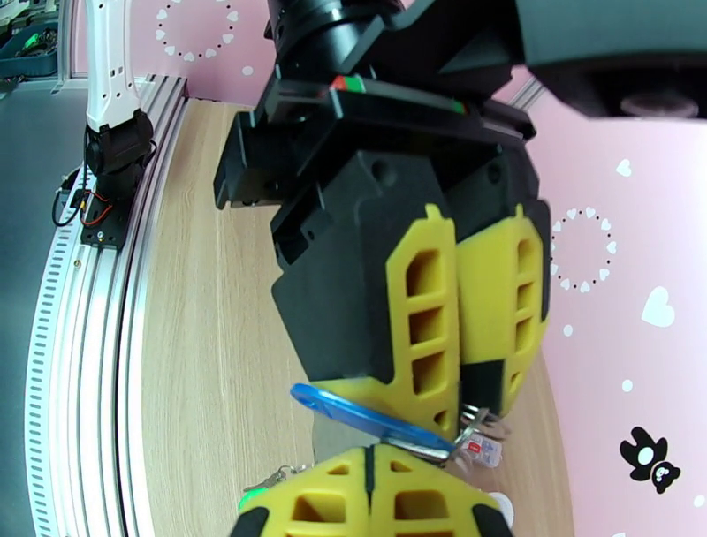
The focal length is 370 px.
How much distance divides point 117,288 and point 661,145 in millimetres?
906

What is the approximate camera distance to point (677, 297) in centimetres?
44.4

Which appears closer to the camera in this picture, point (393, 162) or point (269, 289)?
point (393, 162)

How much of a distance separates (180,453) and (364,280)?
38.6 cm

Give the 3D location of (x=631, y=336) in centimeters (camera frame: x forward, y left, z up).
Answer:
(52.1, -47.1, -10.1)

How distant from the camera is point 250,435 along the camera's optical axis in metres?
0.388

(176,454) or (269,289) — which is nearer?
(176,454)

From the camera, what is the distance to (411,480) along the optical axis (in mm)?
71

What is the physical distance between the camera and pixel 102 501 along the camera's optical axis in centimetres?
26.2

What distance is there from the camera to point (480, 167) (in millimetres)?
103

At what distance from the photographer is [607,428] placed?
52.5 cm

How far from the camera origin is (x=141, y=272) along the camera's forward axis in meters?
0.414

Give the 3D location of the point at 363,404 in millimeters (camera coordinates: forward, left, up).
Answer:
(82, 0, -29)

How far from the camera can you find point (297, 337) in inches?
4.16

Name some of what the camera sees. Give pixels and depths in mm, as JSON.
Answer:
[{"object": "blue key", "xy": [363, 415], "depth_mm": 81}]

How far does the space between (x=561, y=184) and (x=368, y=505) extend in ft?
2.633

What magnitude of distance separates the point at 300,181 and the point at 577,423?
720 mm

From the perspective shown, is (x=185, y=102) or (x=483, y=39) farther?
(x=185, y=102)
